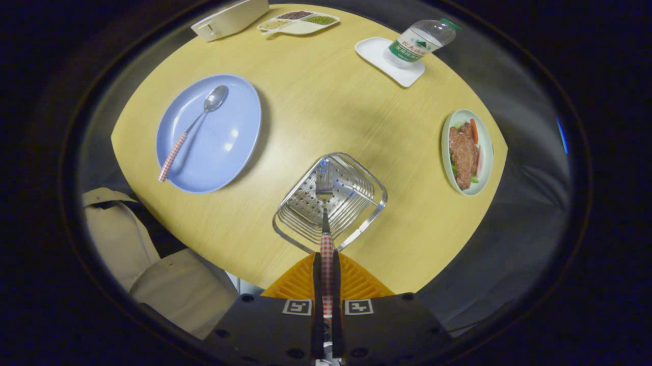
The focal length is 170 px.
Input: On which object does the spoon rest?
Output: The spoon rests on the blue plate.
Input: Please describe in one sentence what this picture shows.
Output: The picture shows a gripper holding a fork with a checkered handle over a light wooden table set with various dishes, a metal basket, a plastic bottle and a plate of food.
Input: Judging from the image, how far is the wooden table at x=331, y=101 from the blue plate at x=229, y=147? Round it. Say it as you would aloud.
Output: eighteen centimetres
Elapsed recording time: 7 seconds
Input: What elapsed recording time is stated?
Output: The stated elapsed recording time is 7 seconds.
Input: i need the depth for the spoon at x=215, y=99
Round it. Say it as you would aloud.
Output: eighteen centimetres
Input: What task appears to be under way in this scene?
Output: The gripper appears to be placing a fork into, or lifting it from, the metal basket.
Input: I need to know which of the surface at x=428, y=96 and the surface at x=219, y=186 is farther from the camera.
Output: the surface at x=428, y=96
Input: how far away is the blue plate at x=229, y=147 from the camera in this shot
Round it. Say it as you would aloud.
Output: twenty-one centimetres
